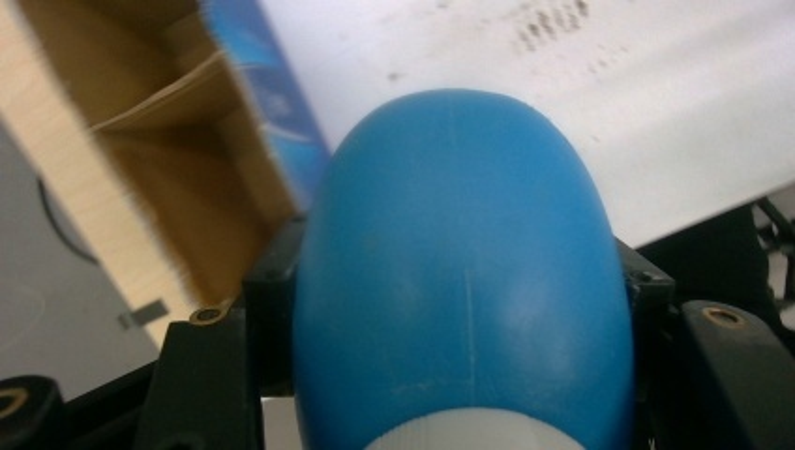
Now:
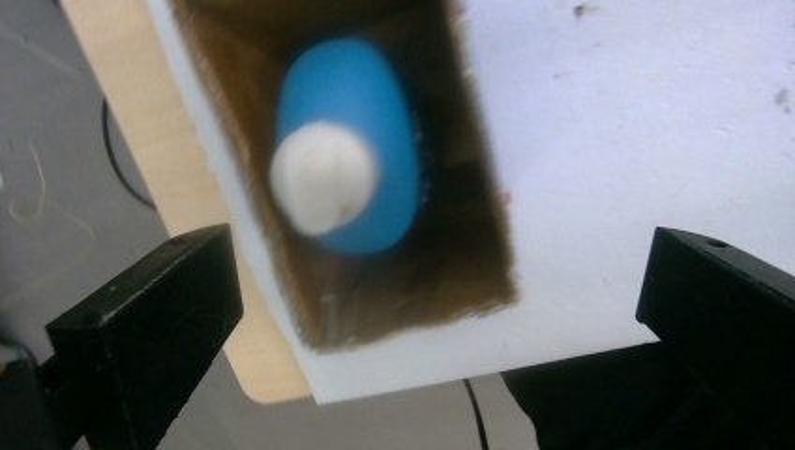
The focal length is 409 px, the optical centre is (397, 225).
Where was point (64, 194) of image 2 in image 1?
[6, 264]
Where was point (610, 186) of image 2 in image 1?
hidden
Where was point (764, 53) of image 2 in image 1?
[517, 90]
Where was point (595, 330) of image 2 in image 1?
hidden
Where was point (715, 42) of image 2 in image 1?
[485, 86]
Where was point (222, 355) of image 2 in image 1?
hidden
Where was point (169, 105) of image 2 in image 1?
[100, 178]
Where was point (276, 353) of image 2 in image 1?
hidden
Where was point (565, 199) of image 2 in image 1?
hidden
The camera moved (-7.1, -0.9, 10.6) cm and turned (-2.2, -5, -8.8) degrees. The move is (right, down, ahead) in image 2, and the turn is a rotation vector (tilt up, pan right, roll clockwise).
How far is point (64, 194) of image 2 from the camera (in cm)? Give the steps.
Match in image 1: (6, 264)
Lens distortion: small
Without the rotation = (6, 264) rotated by (2.2, 5, 8.8) degrees = (69, 193)
Disparity in x = 69 - 64 = 5 px, too small to triangulate
Depth by eye ≈ 114.6 cm
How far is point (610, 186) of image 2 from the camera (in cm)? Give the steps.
Match in image 1: hidden, so can't triangulate
Depth by eye ≈ 29.6 cm
